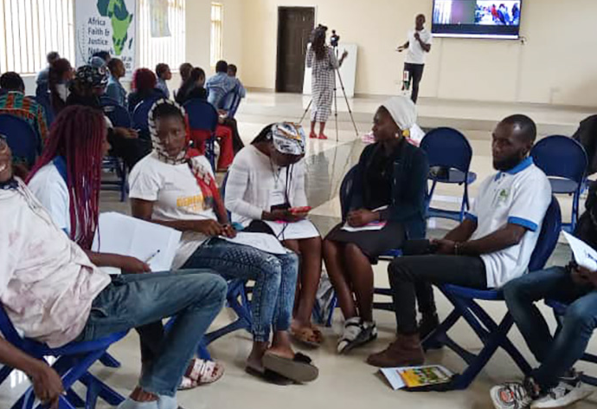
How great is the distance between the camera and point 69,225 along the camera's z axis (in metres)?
2.45

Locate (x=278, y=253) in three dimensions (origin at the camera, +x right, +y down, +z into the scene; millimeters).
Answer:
(-82, 200, 2983)

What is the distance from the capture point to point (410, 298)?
2998 mm

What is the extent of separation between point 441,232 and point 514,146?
8.55 feet

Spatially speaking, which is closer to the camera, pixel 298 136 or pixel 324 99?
pixel 298 136

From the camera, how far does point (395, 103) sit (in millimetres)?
3339

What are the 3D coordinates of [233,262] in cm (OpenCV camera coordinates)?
(-26, 23, 291)

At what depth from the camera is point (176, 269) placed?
109 inches

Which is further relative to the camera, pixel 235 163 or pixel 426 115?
pixel 426 115

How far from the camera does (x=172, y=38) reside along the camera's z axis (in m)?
13.3

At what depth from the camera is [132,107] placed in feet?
23.3

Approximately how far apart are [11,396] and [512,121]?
7.24 feet

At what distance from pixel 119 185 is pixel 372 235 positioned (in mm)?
3940

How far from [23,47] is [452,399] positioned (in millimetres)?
8629

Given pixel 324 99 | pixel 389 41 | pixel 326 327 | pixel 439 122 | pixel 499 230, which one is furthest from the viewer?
pixel 389 41

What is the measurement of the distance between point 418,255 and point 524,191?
1.81 feet

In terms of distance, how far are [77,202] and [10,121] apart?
2.48 meters

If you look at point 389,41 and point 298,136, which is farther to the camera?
point 389,41

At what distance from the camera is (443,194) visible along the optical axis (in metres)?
6.73

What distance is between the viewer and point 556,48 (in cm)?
1426

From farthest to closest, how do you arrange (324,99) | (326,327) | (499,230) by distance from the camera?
(324,99), (326,327), (499,230)

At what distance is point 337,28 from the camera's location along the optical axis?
15.7 m

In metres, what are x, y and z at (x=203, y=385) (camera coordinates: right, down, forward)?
(-0.37, 0.71, 2.86)
